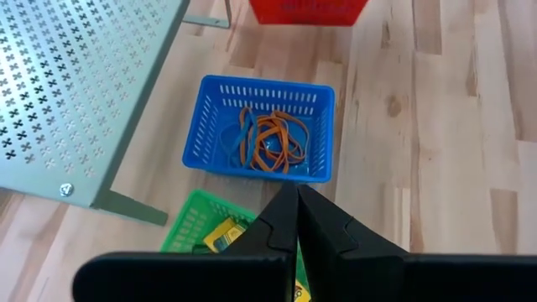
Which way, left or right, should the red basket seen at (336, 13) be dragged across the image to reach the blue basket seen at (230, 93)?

Left.

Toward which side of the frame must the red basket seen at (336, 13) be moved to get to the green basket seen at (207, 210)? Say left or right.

Left.

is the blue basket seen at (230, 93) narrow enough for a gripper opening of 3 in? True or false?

False.

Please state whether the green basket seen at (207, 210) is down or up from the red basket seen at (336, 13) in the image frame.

Down.

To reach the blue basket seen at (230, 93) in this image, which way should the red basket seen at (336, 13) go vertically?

Down.

